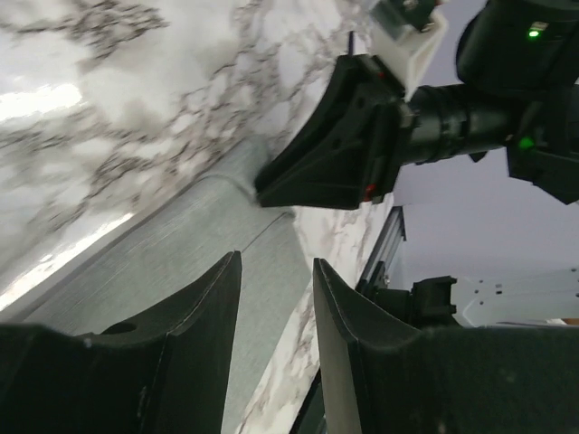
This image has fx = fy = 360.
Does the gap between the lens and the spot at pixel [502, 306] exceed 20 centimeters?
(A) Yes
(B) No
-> A
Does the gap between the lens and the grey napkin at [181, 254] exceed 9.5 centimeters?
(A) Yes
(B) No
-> A
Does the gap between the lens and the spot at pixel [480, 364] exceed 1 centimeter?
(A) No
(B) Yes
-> B
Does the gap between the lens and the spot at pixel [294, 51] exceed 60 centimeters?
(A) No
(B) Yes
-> A
